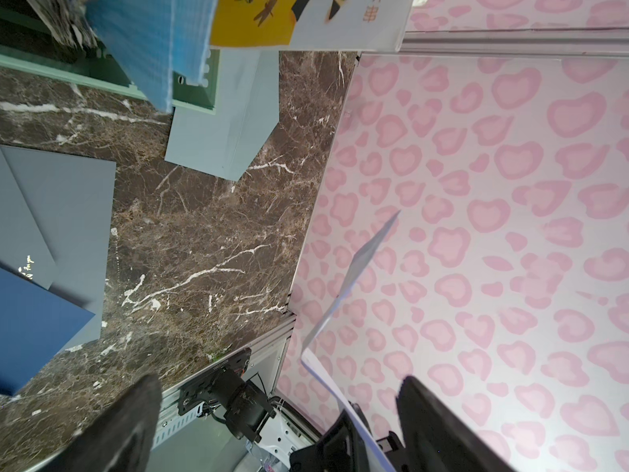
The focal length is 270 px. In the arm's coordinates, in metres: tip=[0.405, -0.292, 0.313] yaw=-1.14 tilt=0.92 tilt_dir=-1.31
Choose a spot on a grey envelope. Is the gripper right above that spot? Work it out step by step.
Grey envelope: pixel (40, 195)
Where the gripper would land: (22, 180)
Offset right in the image ≈ 0.005 m
Offset up in the image ≈ -0.017 m
Image right, in the arm's axes = (cos(yaw), sin(yaw)) = (cos(-1.14), sin(-1.14)) = (0.418, -0.909)
Image up, in the arm's axes = (-sin(yaw), cos(yaw)) = (0.909, 0.418)
Move = offset right × image right + offset up × image up = 0.005 × (0.418, -0.909) + (-0.017) × (0.909, 0.418) = (-0.013, -0.012) m
Target = tip + move = (0.405, -0.292) + (-0.013, -0.012) = (0.392, -0.304) m
Length of the move = √((-0.013)² + (-0.012)²) = 0.018 m
Lined up (within 0.02 m)? 0.018 < 0.02, so yes
